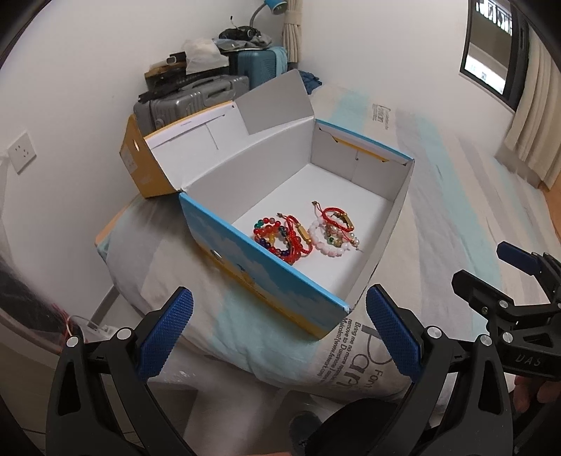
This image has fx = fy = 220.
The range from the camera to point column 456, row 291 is 107 mm.
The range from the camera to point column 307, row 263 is 321 mm.
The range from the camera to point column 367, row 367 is 231 mm.
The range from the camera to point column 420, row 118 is 936 mm.
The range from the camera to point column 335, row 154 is 444 mm.
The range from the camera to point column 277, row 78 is 407 mm.
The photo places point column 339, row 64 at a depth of 949 mm.
